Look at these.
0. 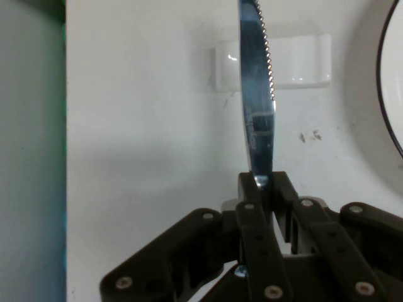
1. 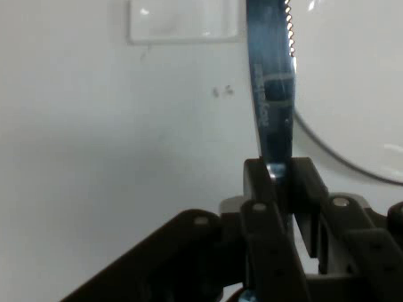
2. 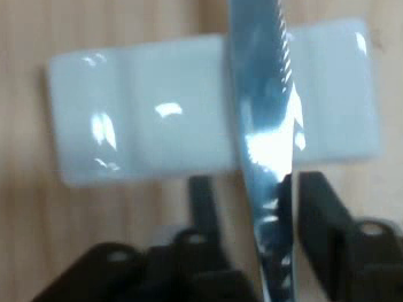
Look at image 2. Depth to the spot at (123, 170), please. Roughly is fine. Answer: 22 cm
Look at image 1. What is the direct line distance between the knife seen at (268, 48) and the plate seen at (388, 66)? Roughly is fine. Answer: 18 cm
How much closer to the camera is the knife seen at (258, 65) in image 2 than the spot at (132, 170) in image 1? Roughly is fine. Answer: 18 cm
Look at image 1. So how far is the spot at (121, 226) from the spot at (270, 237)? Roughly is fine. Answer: 27 cm
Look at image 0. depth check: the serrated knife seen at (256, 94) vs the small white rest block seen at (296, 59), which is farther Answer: The small white rest block
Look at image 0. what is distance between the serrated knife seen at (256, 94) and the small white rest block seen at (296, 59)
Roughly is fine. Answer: 7 cm
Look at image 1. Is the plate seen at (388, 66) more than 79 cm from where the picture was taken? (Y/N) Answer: N
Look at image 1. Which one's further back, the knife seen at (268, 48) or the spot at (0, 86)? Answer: The spot at (0, 86)
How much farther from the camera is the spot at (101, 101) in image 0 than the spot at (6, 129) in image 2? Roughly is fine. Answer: 6 cm
